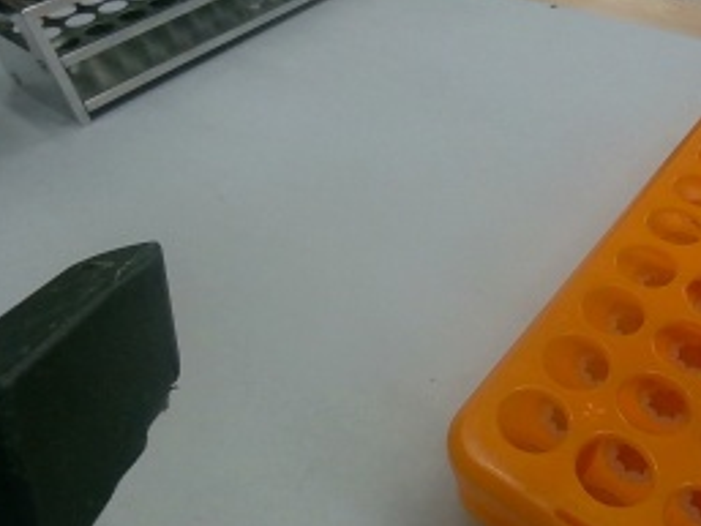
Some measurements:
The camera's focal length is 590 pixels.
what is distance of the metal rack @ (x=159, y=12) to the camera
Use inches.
roughly 15.3 inches
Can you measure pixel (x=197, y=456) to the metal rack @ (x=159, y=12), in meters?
roughly 0.295 meters
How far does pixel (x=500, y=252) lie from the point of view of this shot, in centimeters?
roughly 26.1 centimeters
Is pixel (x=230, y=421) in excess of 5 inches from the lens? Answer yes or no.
yes
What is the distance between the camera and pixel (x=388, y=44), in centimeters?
roughly 41.3 centimeters
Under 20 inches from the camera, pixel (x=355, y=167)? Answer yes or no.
yes
